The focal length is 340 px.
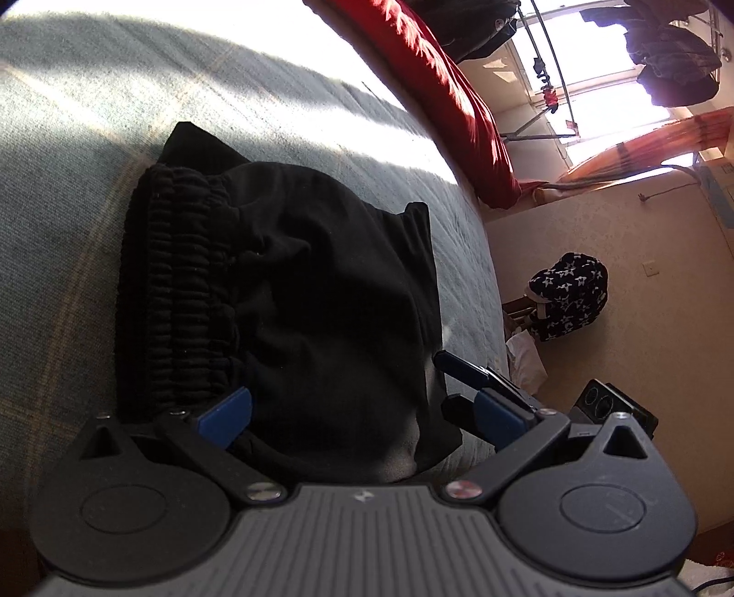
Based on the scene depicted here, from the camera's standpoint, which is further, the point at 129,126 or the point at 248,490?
the point at 129,126

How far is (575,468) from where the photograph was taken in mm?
60

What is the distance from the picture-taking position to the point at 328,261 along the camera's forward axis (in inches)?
7.92

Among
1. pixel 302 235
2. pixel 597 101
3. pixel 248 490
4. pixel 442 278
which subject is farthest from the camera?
pixel 597 101

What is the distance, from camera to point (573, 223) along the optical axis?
1757 mm

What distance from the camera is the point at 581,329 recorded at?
1.527m

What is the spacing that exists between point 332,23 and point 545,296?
1.322 m

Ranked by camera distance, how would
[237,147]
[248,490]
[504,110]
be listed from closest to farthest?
[248,490] → [237,147] → [504,110]

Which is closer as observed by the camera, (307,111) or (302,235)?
(302,235)

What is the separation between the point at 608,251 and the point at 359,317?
198.9 centimetres

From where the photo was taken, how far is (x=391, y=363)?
0.809ft

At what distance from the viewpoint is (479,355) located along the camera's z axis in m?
0.589

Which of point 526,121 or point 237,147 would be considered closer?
point 237,147

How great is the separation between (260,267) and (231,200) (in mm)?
36

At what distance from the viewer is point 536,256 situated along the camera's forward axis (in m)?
1.831

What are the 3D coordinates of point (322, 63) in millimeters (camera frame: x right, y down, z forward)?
(-54, -334, 373)

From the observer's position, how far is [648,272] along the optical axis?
1401 millimetres

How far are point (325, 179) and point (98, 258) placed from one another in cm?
15.0

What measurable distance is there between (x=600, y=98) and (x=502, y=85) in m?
0.894

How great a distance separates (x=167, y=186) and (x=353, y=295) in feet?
0.431

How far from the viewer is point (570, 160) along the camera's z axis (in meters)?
1.948

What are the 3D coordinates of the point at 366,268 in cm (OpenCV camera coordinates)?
(0.3, -2.8, 22.9)

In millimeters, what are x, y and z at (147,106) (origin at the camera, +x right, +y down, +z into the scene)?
(-133, -126, 152)
